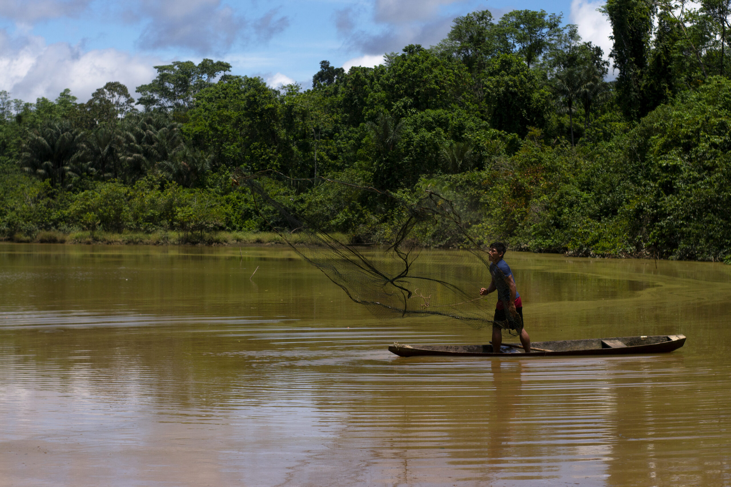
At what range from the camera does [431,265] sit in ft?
52.7

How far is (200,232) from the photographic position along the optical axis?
4856 centimetres

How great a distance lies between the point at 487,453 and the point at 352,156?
48946 millimetres

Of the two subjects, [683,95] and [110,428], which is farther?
[683,95]

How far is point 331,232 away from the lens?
18734 mm

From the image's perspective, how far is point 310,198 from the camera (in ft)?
108

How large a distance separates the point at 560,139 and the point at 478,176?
12.8 m

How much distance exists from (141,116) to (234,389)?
62788mm

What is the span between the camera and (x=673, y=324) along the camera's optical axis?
38.3ft

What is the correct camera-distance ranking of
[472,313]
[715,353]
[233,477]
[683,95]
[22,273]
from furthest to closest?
[683,95] > [22,273] > [472,313] > [715,353] > [233,477]

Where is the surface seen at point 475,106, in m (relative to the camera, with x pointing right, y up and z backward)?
(8.90, 11.14, -50.84)

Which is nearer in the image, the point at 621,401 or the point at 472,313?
the point at 621,401

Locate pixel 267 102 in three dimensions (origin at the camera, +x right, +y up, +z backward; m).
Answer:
(-8.35, 12.02, -53.44)

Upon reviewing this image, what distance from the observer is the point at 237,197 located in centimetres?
5153

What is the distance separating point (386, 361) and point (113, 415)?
3.69 metres

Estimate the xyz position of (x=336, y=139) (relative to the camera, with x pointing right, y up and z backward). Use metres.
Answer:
(-2.56, 9.20, -55.22)

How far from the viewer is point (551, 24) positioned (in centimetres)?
6219

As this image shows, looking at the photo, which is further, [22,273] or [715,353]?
[22,273]

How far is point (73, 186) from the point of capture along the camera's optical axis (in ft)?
184

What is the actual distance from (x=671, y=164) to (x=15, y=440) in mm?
27306

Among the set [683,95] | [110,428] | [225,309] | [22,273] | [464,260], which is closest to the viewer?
[110,428]

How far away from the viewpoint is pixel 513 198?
1467 inches

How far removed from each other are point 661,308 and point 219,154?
49.0m
